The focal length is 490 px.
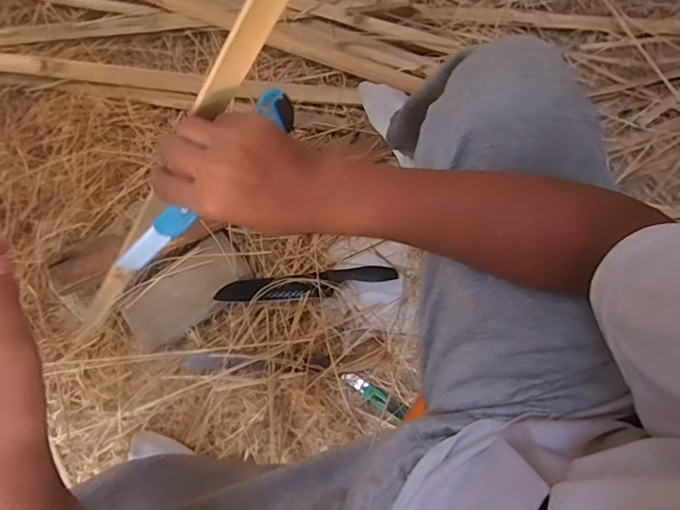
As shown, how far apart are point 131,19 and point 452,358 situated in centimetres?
84.2

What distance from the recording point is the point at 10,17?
3.069 feet

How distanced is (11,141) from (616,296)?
0.95m

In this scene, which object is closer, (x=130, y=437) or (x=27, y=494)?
(x=27, y=494)

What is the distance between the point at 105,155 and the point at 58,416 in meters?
0.44

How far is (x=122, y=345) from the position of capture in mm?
815

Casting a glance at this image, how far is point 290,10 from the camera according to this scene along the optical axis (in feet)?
2.95

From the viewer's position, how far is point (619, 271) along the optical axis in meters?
0.31

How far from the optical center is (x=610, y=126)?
869 mm

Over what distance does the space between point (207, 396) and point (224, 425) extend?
0.178ft

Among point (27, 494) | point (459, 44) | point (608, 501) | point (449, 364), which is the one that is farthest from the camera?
point (459, 44)

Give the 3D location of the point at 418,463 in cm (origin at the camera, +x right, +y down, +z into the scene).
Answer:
(6.6, 17.4, 41.1)

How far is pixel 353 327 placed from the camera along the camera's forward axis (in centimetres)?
82.3

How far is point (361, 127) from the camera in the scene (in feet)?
2.93

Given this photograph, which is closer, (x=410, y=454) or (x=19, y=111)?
(x=410, y=454)

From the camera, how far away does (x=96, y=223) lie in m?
0.85

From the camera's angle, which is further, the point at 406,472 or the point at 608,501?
the point at 406,472

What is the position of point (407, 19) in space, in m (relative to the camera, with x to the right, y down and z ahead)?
(0.126, -0.436, 0.911)

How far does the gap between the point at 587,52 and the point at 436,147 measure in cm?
62.8

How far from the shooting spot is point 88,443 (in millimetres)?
772

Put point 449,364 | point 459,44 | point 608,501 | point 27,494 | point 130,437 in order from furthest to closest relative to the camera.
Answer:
point 459,44 → point 130,437 → point 449,364 → point 27,494 → point 608,501

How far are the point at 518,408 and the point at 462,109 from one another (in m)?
0.26

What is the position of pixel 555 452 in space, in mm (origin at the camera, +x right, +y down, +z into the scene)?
(161, 148, 368)
